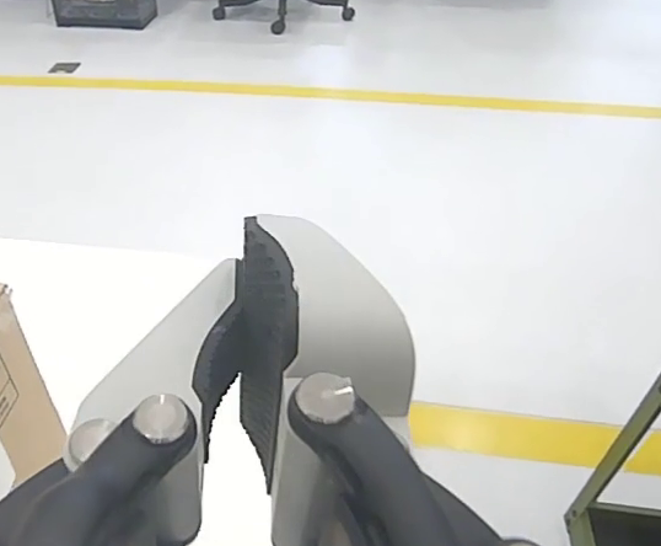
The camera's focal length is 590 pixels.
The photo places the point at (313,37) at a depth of 2604 millimetres.
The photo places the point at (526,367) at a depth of 1301 millimetres.
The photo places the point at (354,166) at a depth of 1850 millimetres.
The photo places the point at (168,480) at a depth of 79 millimetres.
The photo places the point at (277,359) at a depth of 107 millimetres.
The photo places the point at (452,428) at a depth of 1173 millimetres.
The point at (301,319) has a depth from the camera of 103 millimetres.
